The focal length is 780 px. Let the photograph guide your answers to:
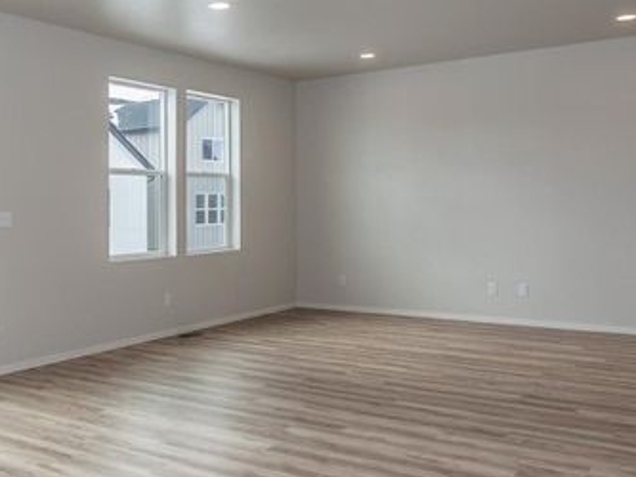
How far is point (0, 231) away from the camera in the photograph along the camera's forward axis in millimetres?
5277

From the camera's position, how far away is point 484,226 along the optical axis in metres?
7.66

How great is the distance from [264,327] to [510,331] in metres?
2.24

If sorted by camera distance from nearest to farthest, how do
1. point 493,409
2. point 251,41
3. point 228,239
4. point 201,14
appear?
point 493,409
point 201,14
point 251,41
point 228,239

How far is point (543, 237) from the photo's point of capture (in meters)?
7.40

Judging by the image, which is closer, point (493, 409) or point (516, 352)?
point (493, 409)

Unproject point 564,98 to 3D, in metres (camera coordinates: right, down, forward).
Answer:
(2.17, -1.26, 7.21)

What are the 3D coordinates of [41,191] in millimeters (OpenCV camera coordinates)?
(-2071, -349, 5593)

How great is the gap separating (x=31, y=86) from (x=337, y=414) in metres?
3.24

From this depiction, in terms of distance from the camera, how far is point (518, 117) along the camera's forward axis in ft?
24.4

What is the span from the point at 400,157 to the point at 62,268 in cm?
376

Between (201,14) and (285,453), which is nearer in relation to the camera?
(285,453)

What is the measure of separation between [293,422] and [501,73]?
179 inches

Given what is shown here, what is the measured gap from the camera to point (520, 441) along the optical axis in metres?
3.93

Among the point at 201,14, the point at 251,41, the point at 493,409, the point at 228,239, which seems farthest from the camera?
the point at 228,239

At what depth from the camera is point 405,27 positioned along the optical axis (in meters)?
6.17

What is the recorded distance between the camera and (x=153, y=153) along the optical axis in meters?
6.90

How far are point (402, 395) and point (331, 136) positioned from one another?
4.22 metres

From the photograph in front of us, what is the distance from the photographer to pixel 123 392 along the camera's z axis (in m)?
4.81

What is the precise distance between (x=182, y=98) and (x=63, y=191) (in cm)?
168

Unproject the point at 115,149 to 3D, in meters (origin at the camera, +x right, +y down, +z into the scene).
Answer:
(-1.72, -0.75, 6.38)

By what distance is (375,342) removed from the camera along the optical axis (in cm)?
660

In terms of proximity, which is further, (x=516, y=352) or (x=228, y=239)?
(x=228, y=239)
